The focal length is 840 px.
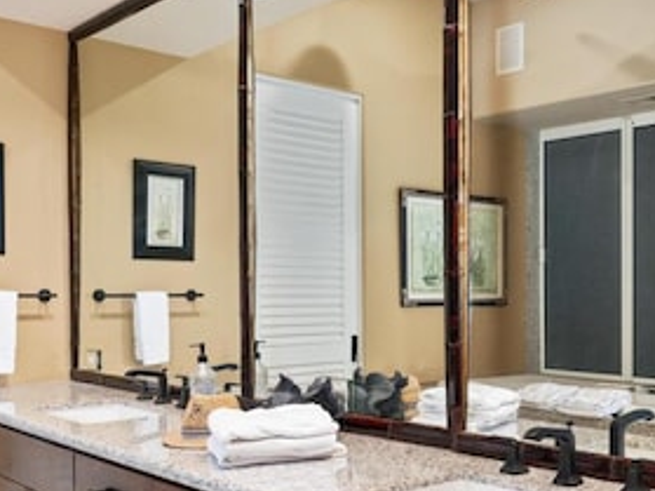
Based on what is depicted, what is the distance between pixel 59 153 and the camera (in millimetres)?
4010

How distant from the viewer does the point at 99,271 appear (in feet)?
12.6

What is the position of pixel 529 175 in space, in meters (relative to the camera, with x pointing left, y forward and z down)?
(-0.50, 2.05, -0.18)

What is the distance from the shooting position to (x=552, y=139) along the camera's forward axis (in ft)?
6.60

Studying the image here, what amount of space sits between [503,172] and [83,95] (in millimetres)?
2459

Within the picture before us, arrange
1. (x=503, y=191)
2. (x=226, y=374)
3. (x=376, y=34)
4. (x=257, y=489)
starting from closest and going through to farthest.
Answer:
(x=257, y=489) → (x=503, y=191) → (x=376, y=34) → (x=226, y=374)

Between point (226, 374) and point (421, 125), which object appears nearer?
point (421, 125)

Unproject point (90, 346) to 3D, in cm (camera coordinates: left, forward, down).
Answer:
(101, 388, 45)

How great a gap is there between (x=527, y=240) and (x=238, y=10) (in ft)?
4.96

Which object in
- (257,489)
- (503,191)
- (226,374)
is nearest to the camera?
(257,489)

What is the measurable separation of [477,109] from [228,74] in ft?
4.24

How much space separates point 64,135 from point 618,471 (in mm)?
3105

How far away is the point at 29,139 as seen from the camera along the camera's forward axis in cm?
394

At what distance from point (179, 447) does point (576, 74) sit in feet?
4.63

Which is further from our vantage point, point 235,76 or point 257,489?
point 235,76

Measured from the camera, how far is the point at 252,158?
3042 mm

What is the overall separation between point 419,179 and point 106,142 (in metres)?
1.96

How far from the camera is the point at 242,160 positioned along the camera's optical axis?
10.1 ft

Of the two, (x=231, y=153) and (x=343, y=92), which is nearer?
(x=343, y=92)

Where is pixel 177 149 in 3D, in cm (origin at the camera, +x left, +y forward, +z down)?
(57, 351, -37)

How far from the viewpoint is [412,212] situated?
7.73ft

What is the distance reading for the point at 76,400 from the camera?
3386mm

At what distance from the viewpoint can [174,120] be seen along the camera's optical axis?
139 inches
